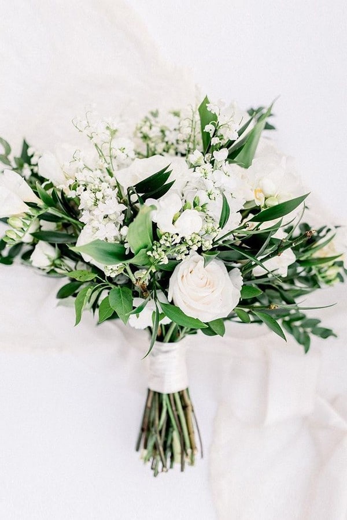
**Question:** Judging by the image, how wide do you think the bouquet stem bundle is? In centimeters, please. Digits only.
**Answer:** 7.8

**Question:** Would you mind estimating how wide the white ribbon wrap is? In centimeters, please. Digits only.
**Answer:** 4.9

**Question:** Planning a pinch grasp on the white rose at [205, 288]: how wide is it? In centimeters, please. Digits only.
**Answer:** 7.3

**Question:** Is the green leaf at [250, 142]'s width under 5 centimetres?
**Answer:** Yes.

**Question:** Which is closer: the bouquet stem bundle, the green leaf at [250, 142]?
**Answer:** green leaf

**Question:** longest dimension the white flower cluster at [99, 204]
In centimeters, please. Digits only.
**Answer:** 7.8

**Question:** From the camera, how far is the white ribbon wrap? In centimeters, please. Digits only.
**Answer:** 93.7

